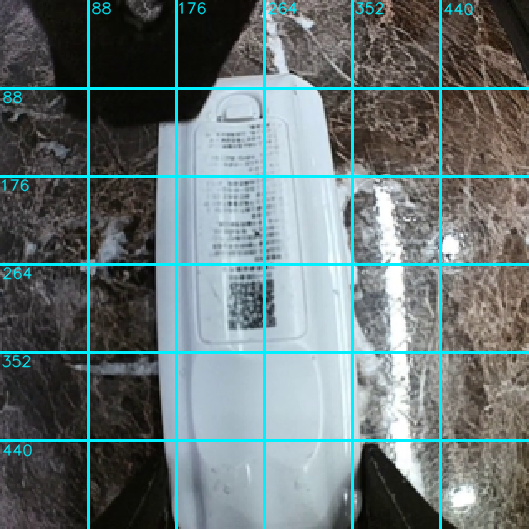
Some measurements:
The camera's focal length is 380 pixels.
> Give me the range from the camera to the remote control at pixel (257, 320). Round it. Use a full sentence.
In camera coordinates, the remote control at pixel (257, 320) has a depth of 8 cm.
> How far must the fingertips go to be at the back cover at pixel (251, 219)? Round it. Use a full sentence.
Measured at the fingertips, my distance to the back cover at pixel (251, 219) is 6 cm.
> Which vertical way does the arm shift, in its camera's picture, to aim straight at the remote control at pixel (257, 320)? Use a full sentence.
In image space, the end effector points at the remote control at pixel (257, 320) after moving up.
